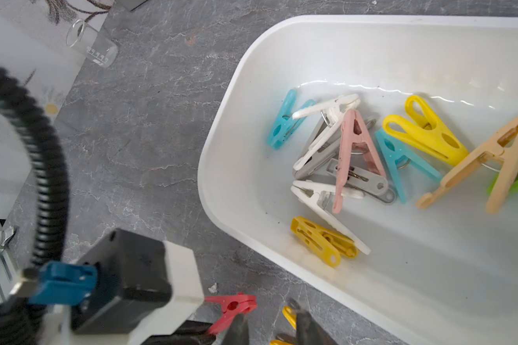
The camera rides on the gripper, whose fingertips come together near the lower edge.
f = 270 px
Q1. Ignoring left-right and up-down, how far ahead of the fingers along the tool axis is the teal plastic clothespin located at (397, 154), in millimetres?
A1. Roughly 120 millimetres ahead of the tips.

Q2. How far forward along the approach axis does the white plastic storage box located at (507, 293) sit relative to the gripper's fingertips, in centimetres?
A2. About 5.3 centimetres.

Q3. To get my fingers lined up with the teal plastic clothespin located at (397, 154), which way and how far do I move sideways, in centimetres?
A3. 9.5 centimetres to the right.

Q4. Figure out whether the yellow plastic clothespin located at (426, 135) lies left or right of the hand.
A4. From what I can see, right.

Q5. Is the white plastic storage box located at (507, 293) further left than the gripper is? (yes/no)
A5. no

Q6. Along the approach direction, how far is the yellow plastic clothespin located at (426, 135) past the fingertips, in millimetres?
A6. That'd be 114 millimetres.

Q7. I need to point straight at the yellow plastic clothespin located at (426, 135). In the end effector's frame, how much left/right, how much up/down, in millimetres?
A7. Go 108 millimetres to the right and 32 millimetres up.

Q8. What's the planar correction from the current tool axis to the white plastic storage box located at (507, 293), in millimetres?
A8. The in-plane displacement from the gripper axis to the white plastic storage box located at (507, 293) amounts to 144 millimetres to the right and 41 millimetres down.

